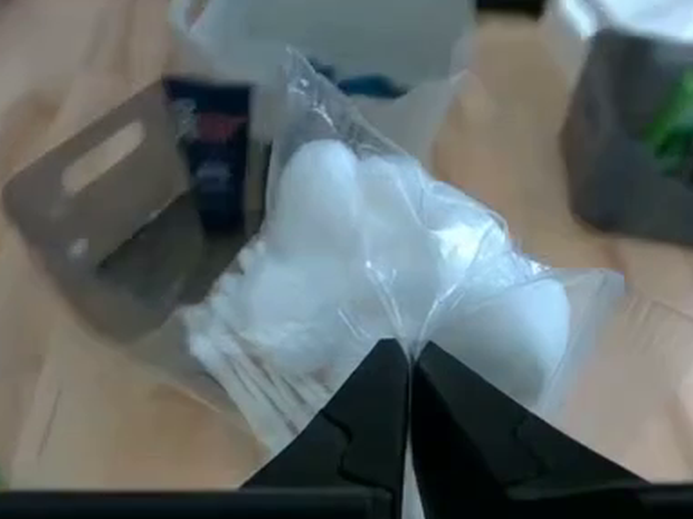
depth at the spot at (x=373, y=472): 6.1 cm
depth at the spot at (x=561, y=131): 46.9 cm
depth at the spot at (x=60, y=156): 29.3 cm
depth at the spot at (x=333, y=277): 11.4 cm
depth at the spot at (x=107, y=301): 26.7 cm
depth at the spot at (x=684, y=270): 39.8 cm
